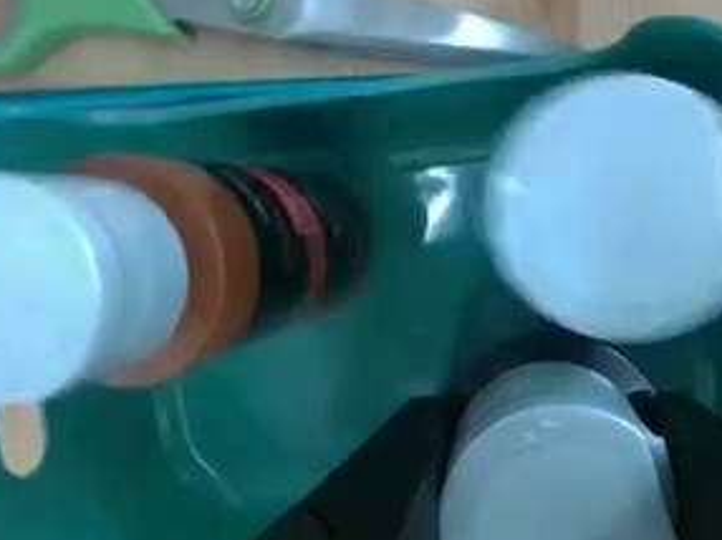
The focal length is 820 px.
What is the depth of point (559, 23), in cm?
17.8
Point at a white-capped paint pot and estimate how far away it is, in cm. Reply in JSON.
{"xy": [44, 281], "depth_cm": 9.2}
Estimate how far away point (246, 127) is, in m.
0.162
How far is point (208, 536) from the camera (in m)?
0.189
